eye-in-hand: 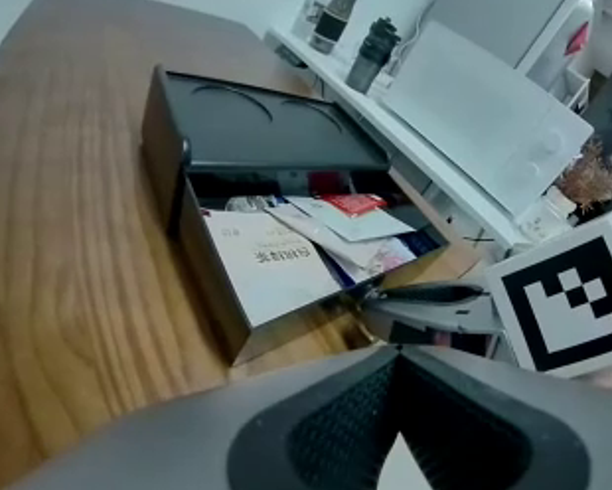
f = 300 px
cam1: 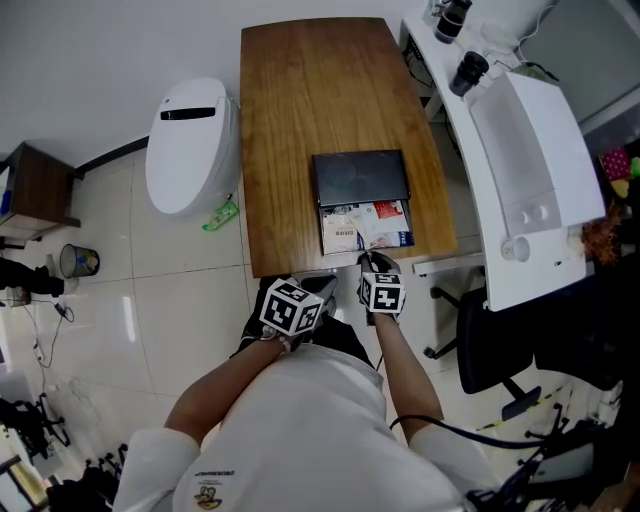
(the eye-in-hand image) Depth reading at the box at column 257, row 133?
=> 0.264 m
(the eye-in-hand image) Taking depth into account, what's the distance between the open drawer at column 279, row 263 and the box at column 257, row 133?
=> 0.122 m
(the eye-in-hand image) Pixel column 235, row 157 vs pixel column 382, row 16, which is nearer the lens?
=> Pixel column 235, row 157
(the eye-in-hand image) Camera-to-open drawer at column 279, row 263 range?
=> 0.226 m
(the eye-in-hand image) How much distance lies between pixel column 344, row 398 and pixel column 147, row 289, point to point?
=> 0.177 m
